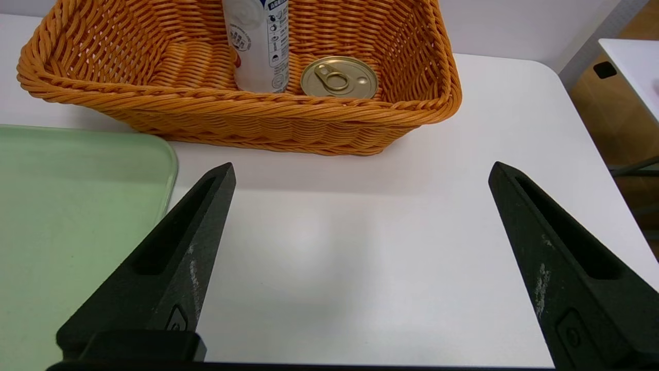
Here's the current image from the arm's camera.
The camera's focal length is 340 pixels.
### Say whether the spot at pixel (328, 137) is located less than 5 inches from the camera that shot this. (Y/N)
N

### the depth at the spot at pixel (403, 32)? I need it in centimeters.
32.8 centimeters

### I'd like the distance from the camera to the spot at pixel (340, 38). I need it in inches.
14.1 inches

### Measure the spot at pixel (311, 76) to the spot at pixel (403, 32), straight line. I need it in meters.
0.108 meters

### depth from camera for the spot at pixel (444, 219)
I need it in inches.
11.5 inches

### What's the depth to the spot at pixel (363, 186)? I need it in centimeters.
30.3 centimeters

